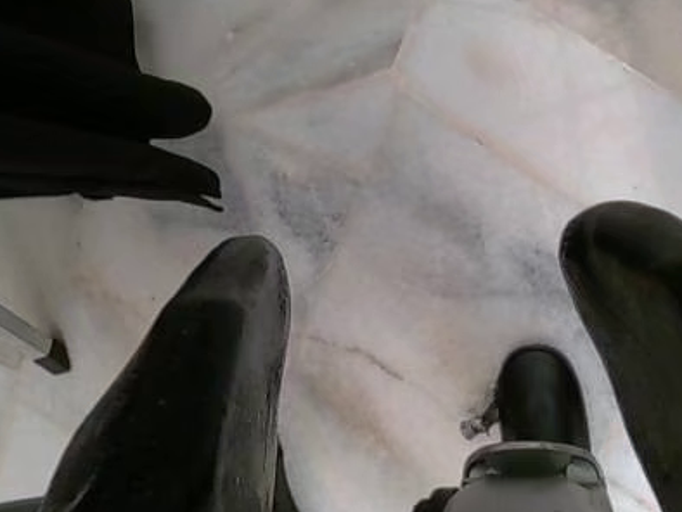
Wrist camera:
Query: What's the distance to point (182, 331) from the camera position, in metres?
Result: about 0.069 m
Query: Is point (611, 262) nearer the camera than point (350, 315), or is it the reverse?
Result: point (611, 262)
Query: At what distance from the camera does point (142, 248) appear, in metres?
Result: about 0.725 m
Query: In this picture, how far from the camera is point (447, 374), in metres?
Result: about 0.642 m
